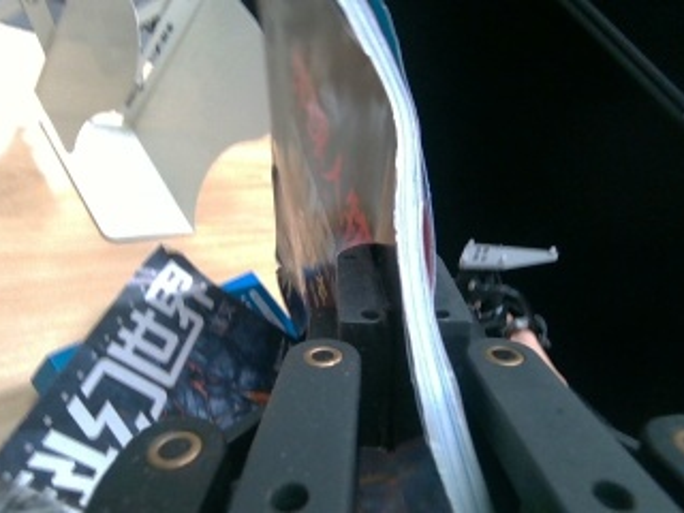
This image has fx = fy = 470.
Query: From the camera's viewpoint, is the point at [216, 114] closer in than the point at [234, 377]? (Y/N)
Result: N
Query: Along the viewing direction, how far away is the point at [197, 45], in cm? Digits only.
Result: 39.6
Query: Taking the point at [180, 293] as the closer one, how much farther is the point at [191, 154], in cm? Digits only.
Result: 11.2
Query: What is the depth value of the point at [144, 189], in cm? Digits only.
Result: 41.4
